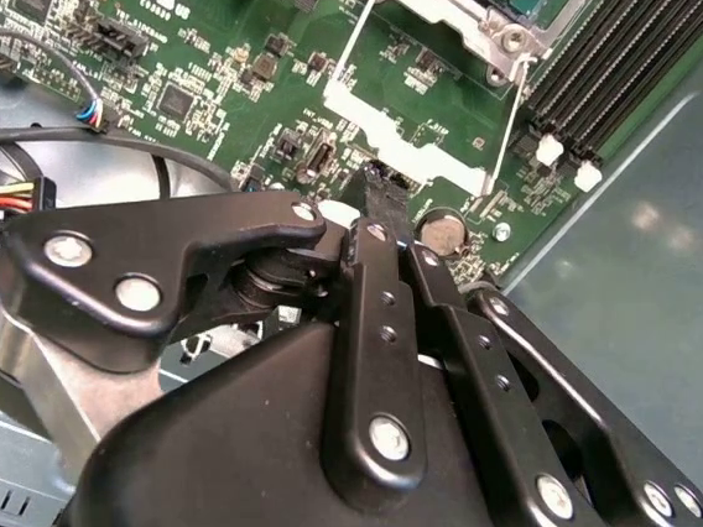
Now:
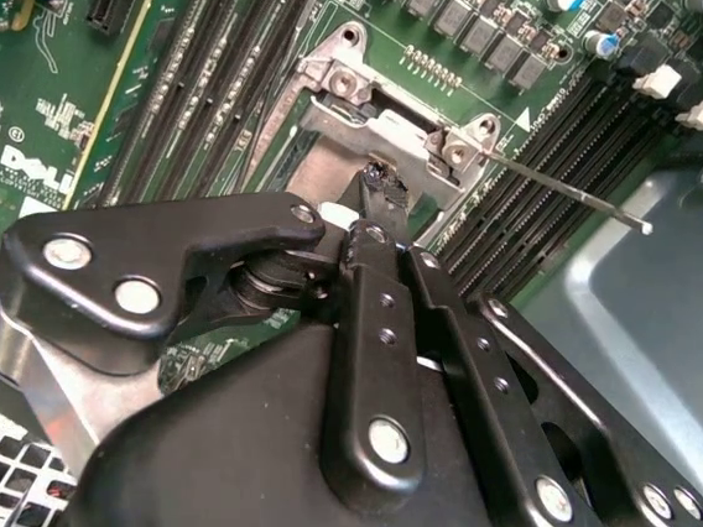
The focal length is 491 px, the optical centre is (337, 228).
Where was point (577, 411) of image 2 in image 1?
on the gripper
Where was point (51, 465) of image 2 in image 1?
hidden
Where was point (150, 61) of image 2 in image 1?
out of view
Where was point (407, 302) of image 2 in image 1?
on the gripper
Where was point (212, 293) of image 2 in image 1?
on the gripper
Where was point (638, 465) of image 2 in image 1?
on the gripper
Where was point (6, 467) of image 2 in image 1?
hidden
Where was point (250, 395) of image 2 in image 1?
on the gripper
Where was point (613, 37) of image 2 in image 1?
out of view
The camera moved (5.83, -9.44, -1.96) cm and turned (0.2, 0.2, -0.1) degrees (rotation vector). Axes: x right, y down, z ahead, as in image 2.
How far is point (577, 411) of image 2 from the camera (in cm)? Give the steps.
Same point in image 1: it moves with the camera, so can't triangulate
Depth ≈ 9.8 cm
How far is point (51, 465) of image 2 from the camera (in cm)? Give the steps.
Same point in image 1: hidden, so can't triangulate
Depth ≈ 24.7 cm
